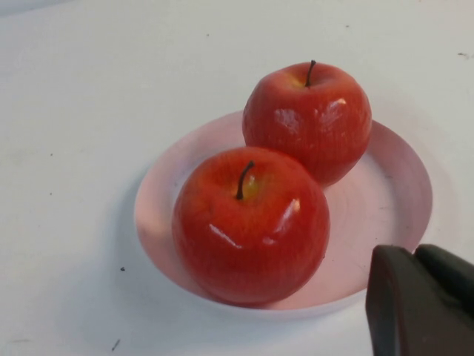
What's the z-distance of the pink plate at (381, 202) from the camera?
~291mm
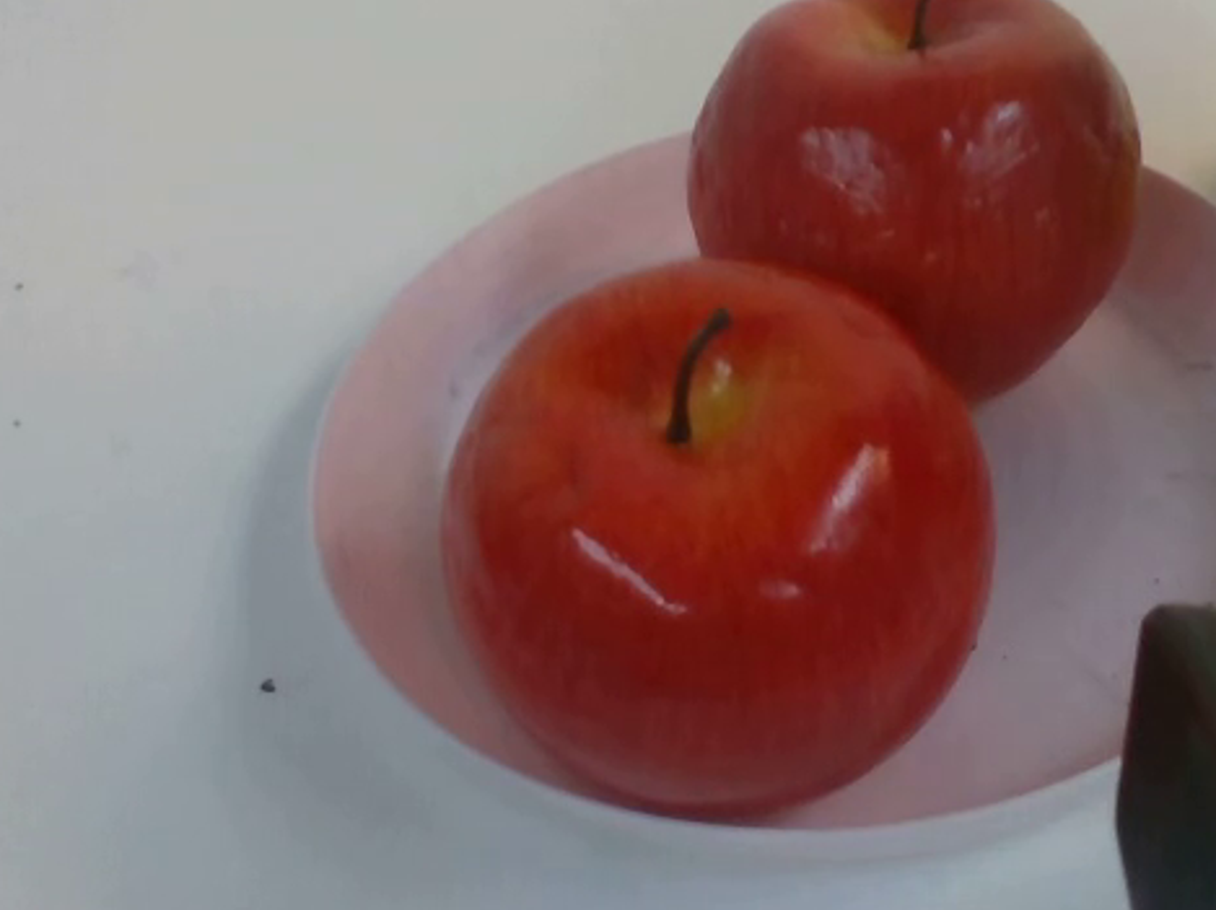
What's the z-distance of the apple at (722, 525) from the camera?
~207mm
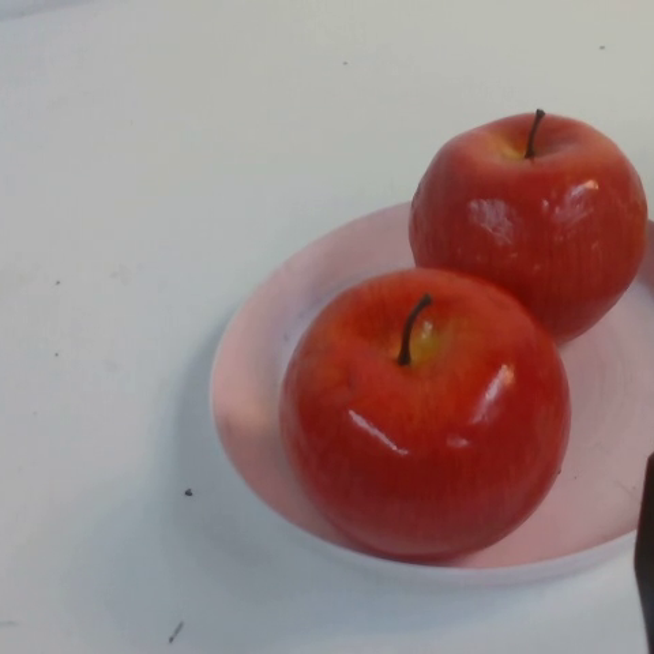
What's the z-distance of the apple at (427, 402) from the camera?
~208mm
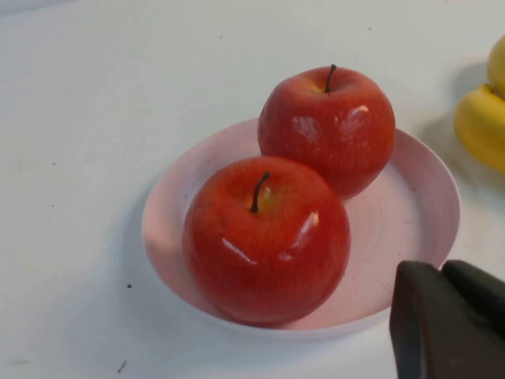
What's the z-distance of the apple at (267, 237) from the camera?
~207mm
